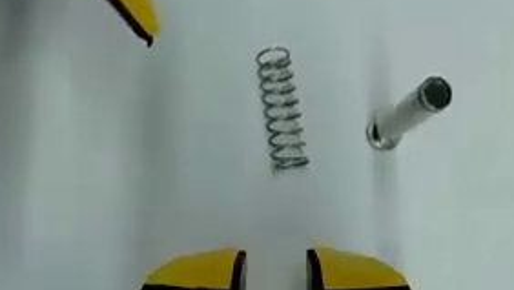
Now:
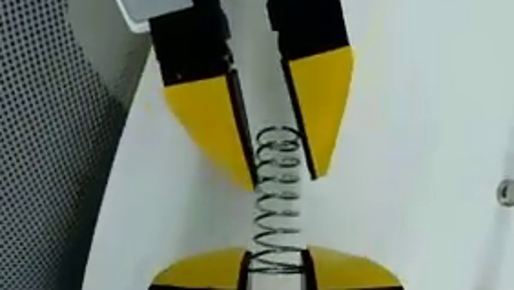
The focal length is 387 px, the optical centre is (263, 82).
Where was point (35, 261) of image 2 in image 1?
out of view
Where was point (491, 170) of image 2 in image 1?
[348, 105]
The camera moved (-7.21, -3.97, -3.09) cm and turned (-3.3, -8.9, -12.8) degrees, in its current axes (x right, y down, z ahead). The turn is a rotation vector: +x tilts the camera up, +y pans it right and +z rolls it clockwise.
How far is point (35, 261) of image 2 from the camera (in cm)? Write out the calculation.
Match in image 1: out of view, so can't triangulate
Depth by eye ~ 19.1 cm
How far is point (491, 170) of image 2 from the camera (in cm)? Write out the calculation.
Match in image 1: (348, 105)
Lens distortion: too large to triangulate
Depth by eye ~ 19.6 cm
